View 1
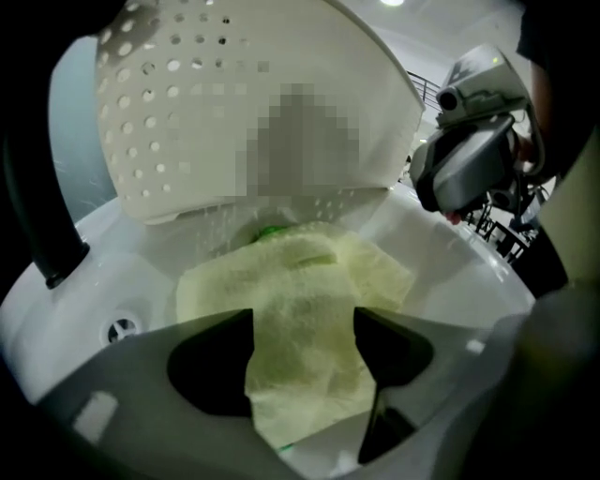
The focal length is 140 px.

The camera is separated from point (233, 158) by 6 centimeters.
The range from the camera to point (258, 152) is 7 centimeters.
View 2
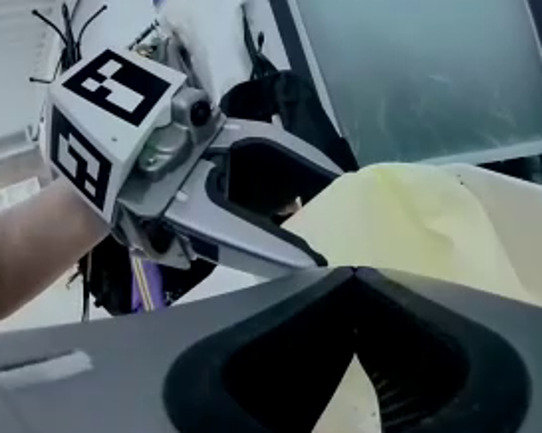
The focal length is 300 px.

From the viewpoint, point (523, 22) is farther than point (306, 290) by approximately 49 centimeters.
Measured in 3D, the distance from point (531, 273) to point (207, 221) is 29 centimeters.
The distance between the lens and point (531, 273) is 23 centimeters.
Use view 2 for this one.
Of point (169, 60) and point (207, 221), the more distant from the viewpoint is point (169, 60).
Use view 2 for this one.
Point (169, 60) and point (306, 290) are 98 centimeters apart.
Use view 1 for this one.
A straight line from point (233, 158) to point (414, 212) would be 24 centimeters long.
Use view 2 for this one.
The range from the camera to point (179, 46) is 87 centimeters.
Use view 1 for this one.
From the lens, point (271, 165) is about 8 centimeters away.
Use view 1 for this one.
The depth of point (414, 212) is 18 centimeters.
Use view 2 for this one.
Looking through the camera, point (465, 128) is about 89 centimeters away.
